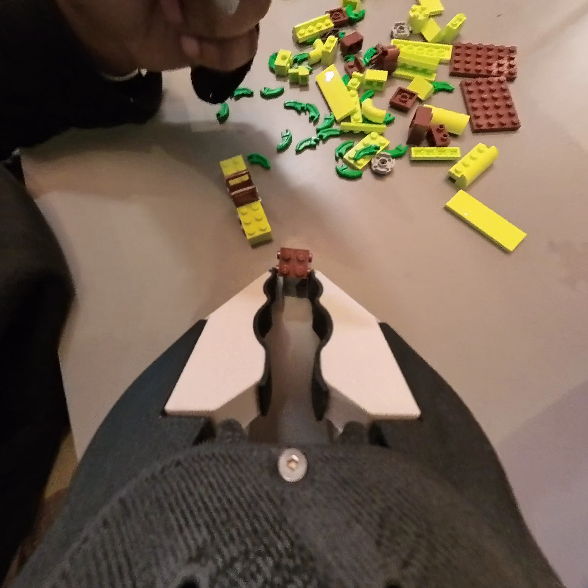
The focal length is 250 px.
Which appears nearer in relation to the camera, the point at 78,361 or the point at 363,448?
the point at 363,448

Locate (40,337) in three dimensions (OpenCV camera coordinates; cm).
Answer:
(-15.0, 2.5, 14.6)

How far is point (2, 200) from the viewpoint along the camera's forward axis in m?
0.153

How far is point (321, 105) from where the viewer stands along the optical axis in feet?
0.635

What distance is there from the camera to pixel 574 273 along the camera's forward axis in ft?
0.487

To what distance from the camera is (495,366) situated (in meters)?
0.137

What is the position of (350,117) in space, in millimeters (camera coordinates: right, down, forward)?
(43, -135, 189)

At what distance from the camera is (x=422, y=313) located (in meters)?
0.147

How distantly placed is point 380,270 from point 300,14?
252 millimetres

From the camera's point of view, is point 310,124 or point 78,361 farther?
point 310,124

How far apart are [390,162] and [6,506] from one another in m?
0.304

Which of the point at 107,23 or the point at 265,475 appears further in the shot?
the point at 107,23

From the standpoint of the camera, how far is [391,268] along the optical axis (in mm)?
155

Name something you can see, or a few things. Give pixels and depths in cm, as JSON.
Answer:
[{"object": "yellow-and-brown sub-assembly", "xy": [245, 200], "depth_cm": 15.9}, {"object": "small brown brick", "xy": [294, 261], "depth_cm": 13.9}]

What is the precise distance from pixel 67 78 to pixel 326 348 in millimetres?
232

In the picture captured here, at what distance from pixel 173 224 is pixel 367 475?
17.8 cm

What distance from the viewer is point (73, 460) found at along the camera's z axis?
0.464ft

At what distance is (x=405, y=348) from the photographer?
0.083m
